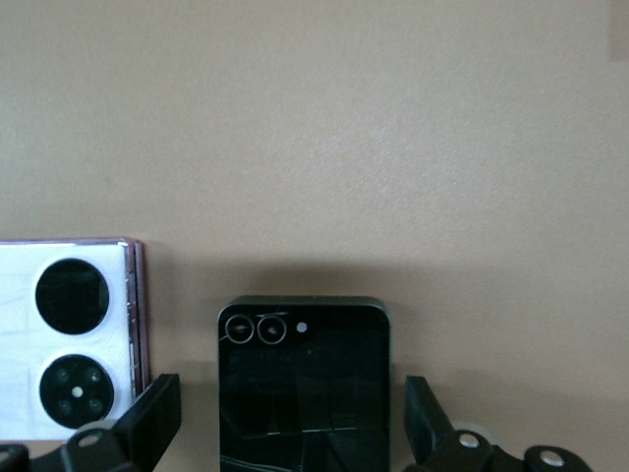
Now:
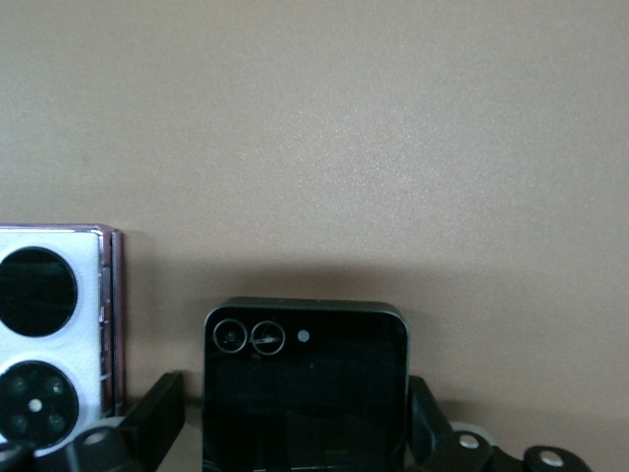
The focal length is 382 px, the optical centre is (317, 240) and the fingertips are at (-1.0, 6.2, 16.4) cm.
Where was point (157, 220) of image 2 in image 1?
[173, 231]
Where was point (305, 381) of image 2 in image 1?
[305, 365]
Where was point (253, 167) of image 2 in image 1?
[254, 183]
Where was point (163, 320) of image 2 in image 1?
[181, 317]
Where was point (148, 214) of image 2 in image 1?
[165, 227]
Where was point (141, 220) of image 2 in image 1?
[158, 232]
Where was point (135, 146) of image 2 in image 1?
[150, 167]
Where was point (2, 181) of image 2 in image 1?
[37, 201]
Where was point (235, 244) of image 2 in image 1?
[241, 250]
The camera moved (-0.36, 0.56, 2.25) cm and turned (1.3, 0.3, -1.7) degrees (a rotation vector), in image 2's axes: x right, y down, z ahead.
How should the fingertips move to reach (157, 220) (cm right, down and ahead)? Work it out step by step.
Same point in image 1: (173, 231)
Lens distortion: small
Without the rotation = (173, 231) rotated by (-1.3, -0.3, 1.7) degrees = (171, 235)
Disparity in y = 235 − 220 = 15 px
Pixels from centre = 235 − 240 = -5 px
Depth = (focal length × move down − pixels from centre × move ahead) / disparity = (382 × 0.56 − (-5) × 2.25) / 15 = (213.92 − (-11.25)) / 15 = 225.17 / 15 = 15.0 cm
Right of the camera = (x − centre x) × depth / focal length = (157 − 317) × 15.0 / 382 = -6.3 cm
Down from the camera = (y − centre y) × depth / focal length = (220 − 240) × 15.0 / 382 = -0.8 cm
Offset = (right, down, depth) − fingertips = (-6.3, -0.8, 15.0) − (-1.0, 6.2, 16.4) = (-5.3, -7.0, -1.4) cm
Would the fingertips close on that exact spot? no
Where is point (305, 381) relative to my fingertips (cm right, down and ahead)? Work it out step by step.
Same point in image 1: (305, 365)
Lens distortion: small
Without the rotation = (305, 365) rotated by (-1.3, -0.3, 1.7) degrees = (299, 374)
Disparity in y = 374 − 381 = -7 px, too small to triangulate
Estimated depth ≈ 13.1 cm
Right of the camera = (x − centre x) × depth / focal length = (305 − 317) × 13.1 / 382 = -0.4 cm
Down from the camera = (y − centre y) × depth / focal length = (381 − 240) × 13.1 / 382 = 4.8 cm
Offset = (right, down, depth) − fingertips = (-0.4, 4.8, 13.1) − (-1.0, 6.2, 16.4) = (0.6, -1.4, -3.3) cm
Would the fingertips close on that exact spot? maybe
